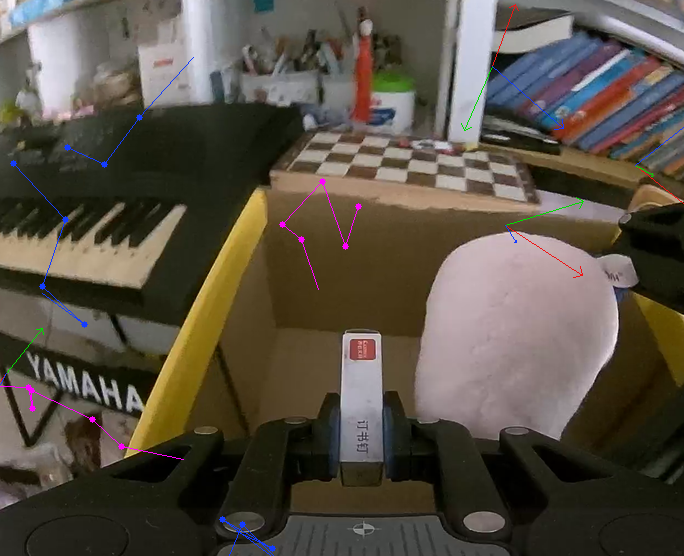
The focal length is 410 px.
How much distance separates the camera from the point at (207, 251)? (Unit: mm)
365 mm

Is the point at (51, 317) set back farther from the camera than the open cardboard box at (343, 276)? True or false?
true

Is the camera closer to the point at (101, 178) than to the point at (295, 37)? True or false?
true

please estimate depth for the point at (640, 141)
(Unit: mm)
491 mm

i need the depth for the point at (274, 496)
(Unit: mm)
65 mm

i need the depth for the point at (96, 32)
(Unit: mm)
696 mm

